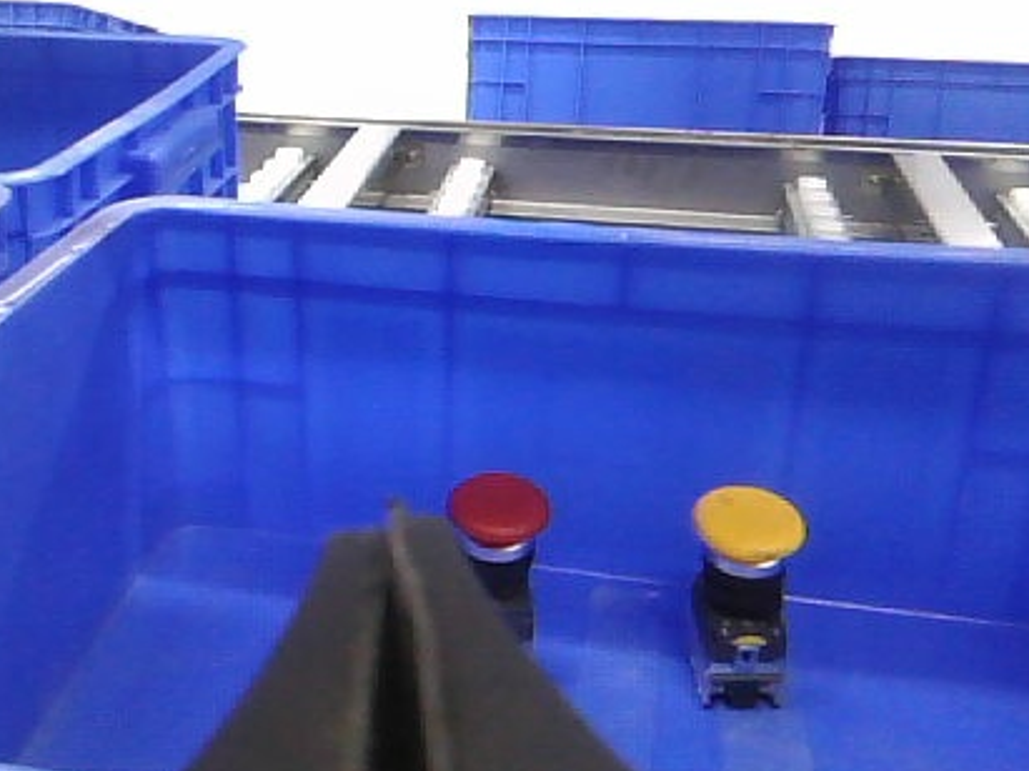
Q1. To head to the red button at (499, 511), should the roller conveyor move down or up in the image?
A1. down

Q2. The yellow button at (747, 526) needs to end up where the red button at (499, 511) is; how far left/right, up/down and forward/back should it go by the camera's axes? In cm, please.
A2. 8.7 centimetres to the left / 0.3 centimetres up / 1.1 centimetres forward

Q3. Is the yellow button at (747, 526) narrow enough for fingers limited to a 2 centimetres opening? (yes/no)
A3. no

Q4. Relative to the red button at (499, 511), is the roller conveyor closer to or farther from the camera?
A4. farther

